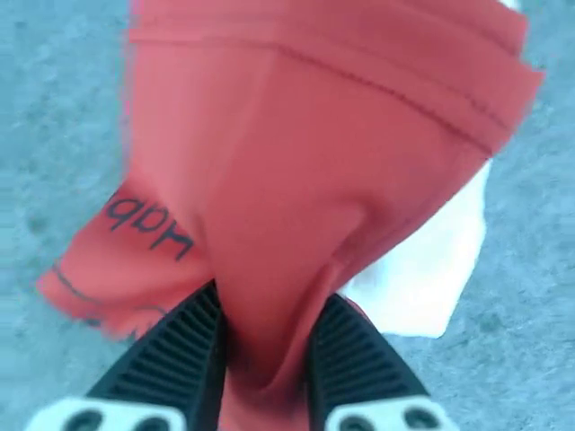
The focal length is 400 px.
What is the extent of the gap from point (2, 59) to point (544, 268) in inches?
12.76

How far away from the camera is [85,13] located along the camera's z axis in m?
0.209

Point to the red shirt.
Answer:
(296, 162)

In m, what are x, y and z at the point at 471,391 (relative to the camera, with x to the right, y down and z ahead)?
(0.109, 0.109, 0.253)

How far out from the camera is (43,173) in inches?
8.76

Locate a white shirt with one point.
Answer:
(440, 270)

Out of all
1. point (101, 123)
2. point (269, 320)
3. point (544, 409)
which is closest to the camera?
point (269, 320)

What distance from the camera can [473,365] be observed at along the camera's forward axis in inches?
9.86

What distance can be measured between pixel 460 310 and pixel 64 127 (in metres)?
0.248

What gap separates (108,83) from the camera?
215 mm

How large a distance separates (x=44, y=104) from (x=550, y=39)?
27.4 cm

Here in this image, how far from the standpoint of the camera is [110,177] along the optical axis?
0.224 m

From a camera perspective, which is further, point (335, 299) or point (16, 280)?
point (16, 280)

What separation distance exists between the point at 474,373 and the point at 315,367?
0.202 metres

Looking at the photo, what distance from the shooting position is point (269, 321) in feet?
0.377

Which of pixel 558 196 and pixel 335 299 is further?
pixel 558 196

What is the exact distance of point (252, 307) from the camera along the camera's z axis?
115 mm

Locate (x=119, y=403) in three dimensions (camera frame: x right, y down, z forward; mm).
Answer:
(-32, 34, 74)

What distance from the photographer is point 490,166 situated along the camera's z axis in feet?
0.756
